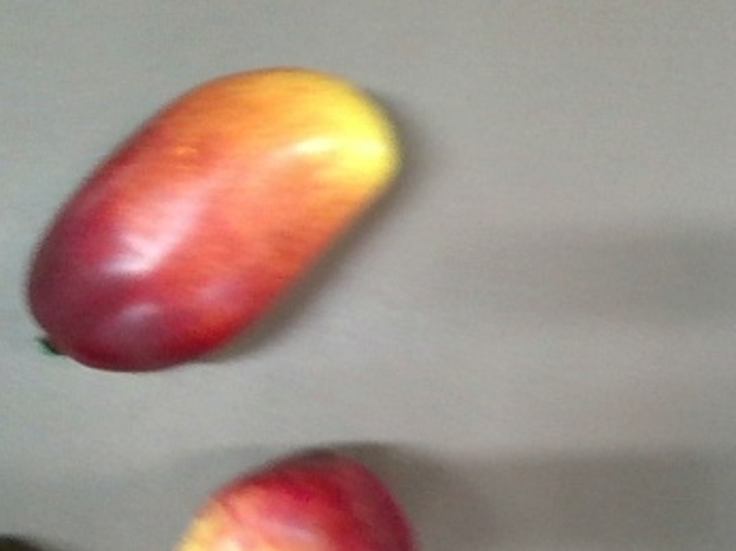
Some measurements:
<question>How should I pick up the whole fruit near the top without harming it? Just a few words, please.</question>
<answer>Gently, around its middle</answer>
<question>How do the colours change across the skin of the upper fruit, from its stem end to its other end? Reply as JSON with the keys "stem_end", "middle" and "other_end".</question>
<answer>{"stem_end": "dark red", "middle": "orange-red", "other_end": "yellow"}</answer>
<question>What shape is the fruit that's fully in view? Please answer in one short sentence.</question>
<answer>It is a long, rounded oval.</answer>
<question>Compute the depth of the oval red-yellow mango at (215, 218) in camera coordinates.</question>
<answer>Approx. 242 millimetres</answer>
